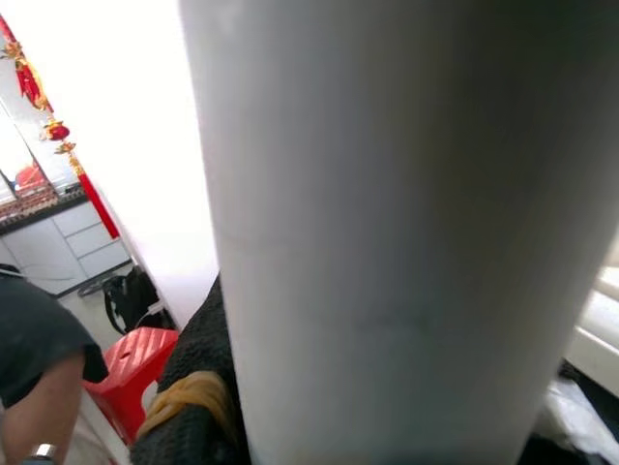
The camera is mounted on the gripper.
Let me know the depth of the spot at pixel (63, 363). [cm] Roughly 61.5cm.
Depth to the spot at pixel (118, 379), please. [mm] It's roughly 872mm from the lens.
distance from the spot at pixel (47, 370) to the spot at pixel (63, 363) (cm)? That's roughly 2.1cm.
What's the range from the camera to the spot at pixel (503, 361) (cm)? Roughly 5.3cm.
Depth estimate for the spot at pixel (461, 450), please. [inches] I'd say 2.7in.
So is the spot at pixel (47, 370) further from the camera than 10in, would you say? Yes.
